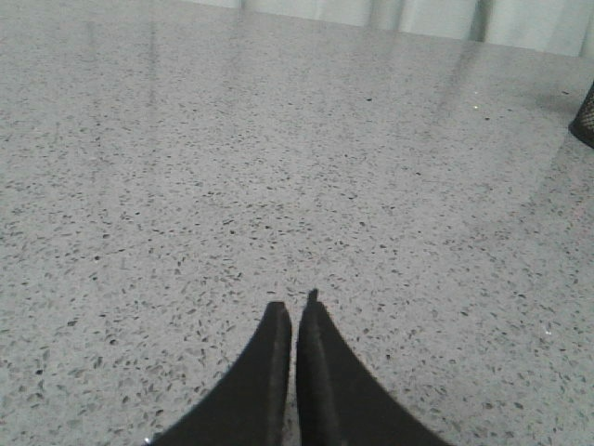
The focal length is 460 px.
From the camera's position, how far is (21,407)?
135 mm

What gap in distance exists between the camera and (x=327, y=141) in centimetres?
30.1

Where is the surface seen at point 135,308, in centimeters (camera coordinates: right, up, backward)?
(-6.0, -3.8, -17.0)

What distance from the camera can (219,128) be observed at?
0.296m

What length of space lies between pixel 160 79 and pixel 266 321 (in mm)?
290

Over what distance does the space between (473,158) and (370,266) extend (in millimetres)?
147

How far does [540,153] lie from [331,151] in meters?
0.158

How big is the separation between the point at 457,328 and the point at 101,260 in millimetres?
146

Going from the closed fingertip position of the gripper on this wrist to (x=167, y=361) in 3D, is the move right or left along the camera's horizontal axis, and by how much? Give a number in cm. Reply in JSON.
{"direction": "left", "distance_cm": 4.3}

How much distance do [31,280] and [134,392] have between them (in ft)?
0.214

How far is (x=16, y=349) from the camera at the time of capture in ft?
0.491

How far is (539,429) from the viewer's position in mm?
152

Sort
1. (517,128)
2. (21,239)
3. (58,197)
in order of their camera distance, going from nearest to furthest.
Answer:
(21,239)
(58,197)
(517,128)

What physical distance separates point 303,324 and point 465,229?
0.167 m

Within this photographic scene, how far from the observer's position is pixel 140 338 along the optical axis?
160 mm

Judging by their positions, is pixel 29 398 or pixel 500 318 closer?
pixel 29 398

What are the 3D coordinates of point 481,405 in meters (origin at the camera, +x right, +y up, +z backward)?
(0.062, -0.068, -0.157)

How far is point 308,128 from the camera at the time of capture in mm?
314

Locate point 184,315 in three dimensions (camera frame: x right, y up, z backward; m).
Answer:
(-0.042, -0.041, -0.170)

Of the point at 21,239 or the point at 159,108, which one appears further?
the point at 159,108

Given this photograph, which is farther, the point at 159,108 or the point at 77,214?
the point at 159,108

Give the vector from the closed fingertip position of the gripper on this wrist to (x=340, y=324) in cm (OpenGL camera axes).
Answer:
(1.7, -1.3, -6.0)

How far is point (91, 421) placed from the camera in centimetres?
13.5

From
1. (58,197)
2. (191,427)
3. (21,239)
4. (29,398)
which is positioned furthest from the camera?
(58,197)

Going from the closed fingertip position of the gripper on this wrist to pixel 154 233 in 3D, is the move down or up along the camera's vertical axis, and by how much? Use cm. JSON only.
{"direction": "up", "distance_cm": 2.0}

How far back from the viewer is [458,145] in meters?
0.325

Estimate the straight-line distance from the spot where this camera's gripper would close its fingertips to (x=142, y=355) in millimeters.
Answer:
66
